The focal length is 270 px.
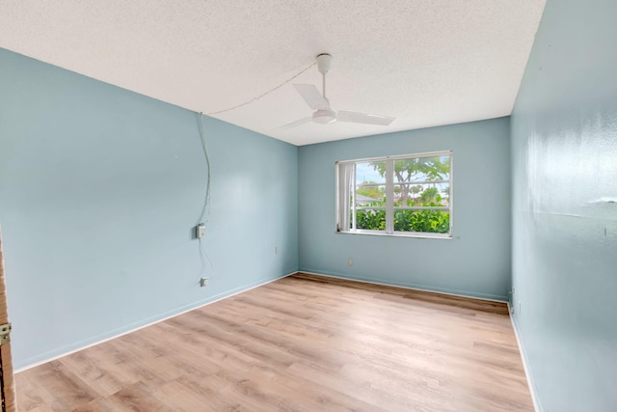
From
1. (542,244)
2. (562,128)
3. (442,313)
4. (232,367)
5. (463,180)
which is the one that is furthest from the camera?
(463,180)

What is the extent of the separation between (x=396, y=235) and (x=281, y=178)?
7.28 ft

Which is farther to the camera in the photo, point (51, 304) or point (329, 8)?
point (51, 304)

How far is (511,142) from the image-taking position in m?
3.28

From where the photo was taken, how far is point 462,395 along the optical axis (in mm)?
1826

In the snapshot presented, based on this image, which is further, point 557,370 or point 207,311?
point 207,311

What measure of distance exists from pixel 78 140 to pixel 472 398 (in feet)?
12.2

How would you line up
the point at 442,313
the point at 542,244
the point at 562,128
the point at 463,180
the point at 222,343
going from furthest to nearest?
the point at 463,180 → the point at 442,313 → the point at 222,343 → the point at 542,244 → the point at 562,128

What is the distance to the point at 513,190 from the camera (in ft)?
10.1

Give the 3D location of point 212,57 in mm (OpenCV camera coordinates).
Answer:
(-769, -1190, 2170)

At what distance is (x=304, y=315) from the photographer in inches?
125

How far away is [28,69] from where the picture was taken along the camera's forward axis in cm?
217

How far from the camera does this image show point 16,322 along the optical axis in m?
2.09

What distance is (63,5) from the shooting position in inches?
63.4

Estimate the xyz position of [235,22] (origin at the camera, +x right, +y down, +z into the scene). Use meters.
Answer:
(-0.47, -1.20, 1.77)

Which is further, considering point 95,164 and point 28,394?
point 95,164

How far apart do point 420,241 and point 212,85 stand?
3.48m

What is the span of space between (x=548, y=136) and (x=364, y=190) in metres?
3.37

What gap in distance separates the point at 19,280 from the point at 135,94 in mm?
1951

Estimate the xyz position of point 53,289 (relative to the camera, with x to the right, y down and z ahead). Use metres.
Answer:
(-2.14, 0.70, 2.28)

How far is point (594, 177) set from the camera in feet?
2.87

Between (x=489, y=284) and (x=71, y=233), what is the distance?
15.7ft

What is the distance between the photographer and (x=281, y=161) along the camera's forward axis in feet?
16.1
